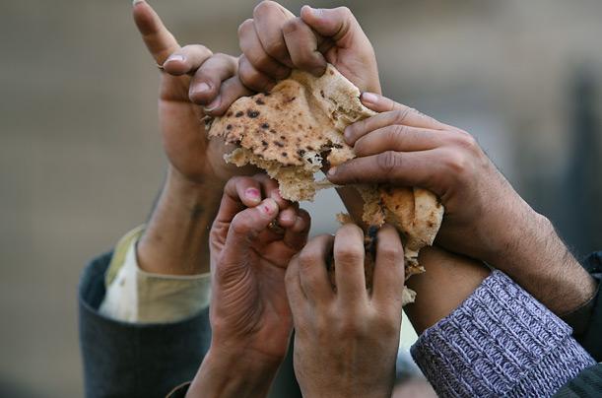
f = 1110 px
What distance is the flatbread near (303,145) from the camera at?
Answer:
81.4cm
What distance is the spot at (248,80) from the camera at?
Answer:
84.8cm
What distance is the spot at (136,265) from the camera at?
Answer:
114.4cm
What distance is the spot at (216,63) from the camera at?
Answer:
88.4cm
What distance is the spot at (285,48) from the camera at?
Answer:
82.5cm
